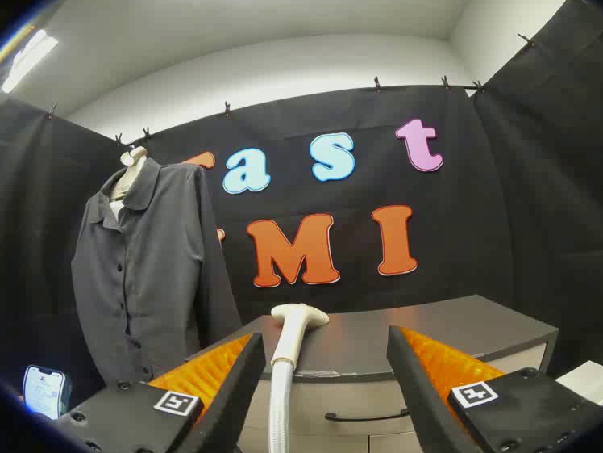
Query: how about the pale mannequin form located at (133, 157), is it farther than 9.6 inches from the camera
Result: Yes.
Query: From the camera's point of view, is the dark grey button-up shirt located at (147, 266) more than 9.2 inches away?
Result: Yes.
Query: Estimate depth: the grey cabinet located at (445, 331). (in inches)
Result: Approx. 15.0 inches.
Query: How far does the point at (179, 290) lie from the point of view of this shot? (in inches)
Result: Approx. 18.1 inches.
